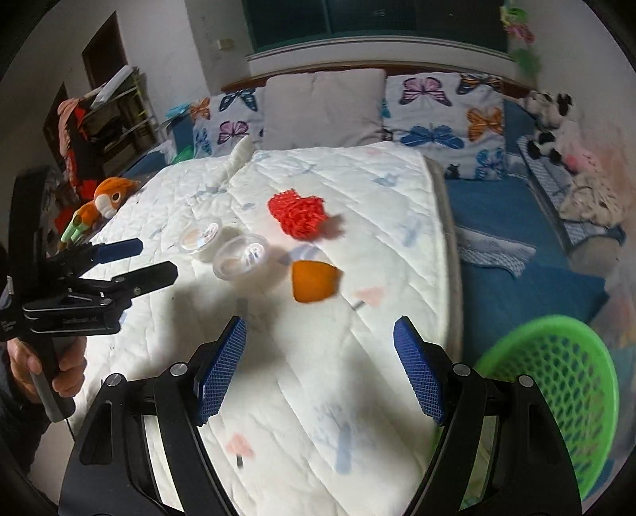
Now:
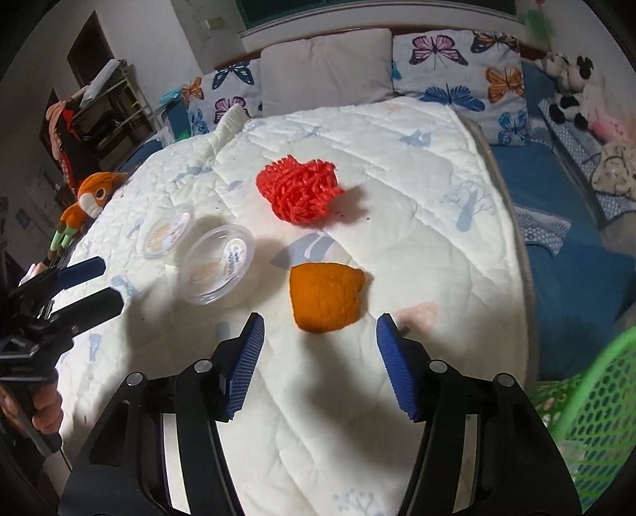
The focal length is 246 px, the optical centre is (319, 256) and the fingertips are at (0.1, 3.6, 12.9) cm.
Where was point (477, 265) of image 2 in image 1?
[414, 268]
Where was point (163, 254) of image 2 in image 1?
[194, 251]
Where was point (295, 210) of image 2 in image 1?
[296, 228]
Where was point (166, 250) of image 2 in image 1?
[198, 248]
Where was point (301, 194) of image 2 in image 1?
[301, 217]
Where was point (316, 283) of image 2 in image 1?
[308, 274]
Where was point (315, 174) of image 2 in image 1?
[310, 205]
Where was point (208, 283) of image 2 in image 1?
[235, 270]
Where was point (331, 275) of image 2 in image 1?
[317, 270]
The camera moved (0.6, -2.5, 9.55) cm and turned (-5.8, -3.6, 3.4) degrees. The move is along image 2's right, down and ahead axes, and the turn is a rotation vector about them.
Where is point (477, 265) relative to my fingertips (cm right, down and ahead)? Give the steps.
Match in image 1: (414, 268)
Lens distortion: too large to triangulate
Estimated depth ≈ 14.5 cm
Right of the camera ≈ 11.0 cm
Down from the camera ≈ 0.6 cm
Offset = (right, down, depth) − fingertips = (11.0, 0.6, 14.5) − (0.1, 3.6, 12.9) = (10.9, -3.0, 1.6) cm
If I closed now, would that point be between the fingertips? no
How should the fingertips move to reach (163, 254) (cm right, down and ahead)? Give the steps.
Match in image 1: (194, 251)
Lens distortion: too large to triangulate
Estimated depth ≈ 18.6 cm
Right of the camera ≈ -13.9 cm
Down from the camera ≈ -0.1 cm
Offset = (right, down, depth) − fingertips = (-13.9, -0.1, 18.6) − (0.1, 3.6, 12.9) = (-14.0, -3.7, 5.7) cm
If I closed now, would that point be between the fingertips? no
